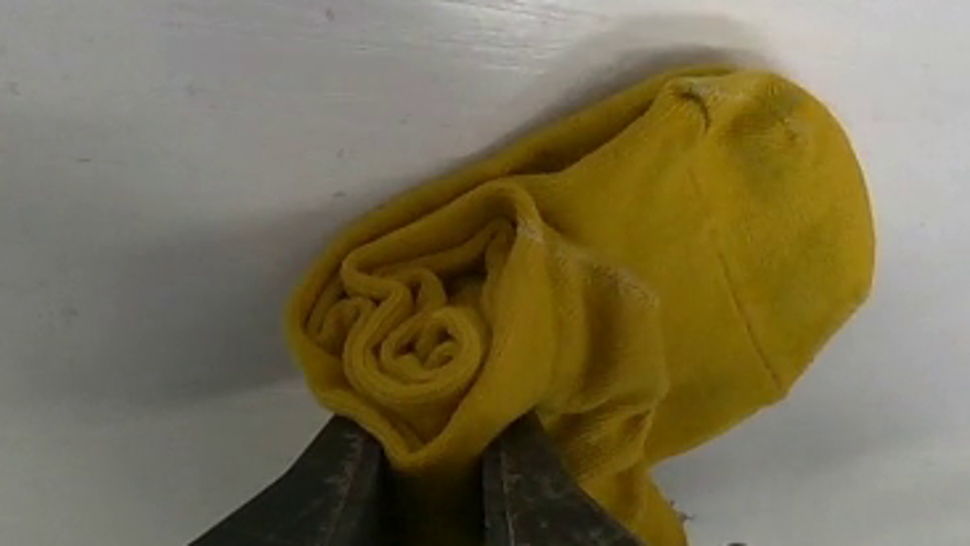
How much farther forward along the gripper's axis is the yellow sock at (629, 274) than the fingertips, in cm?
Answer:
Close to 1.2 cm.
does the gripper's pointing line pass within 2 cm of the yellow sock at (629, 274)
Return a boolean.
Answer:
false
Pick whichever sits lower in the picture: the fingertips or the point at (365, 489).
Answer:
The point at (365, 489) is lower in the picture.
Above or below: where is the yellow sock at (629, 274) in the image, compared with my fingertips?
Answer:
The yellow sock at (629, 274) appears above the fingertips in the image.
